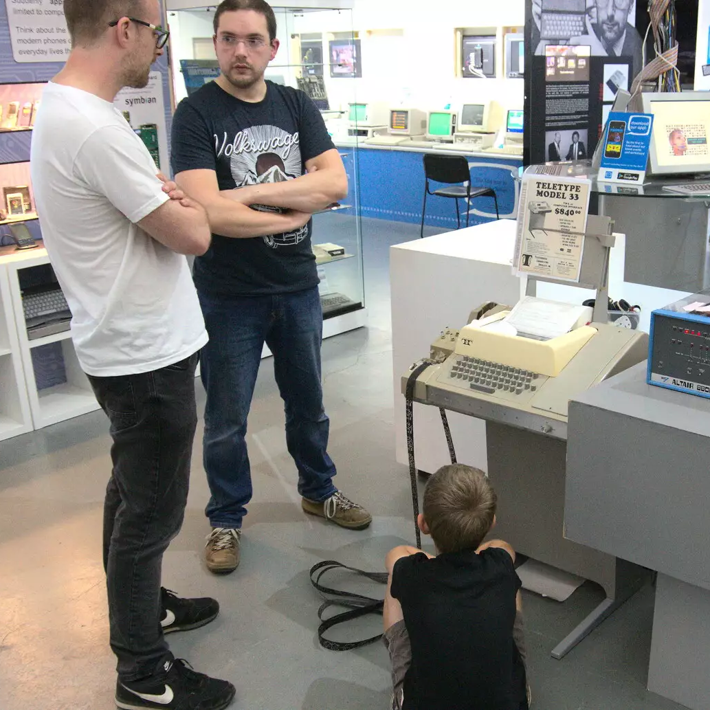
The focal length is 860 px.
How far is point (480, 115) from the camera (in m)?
8.47
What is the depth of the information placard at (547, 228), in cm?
240.4
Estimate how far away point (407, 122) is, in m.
8.84
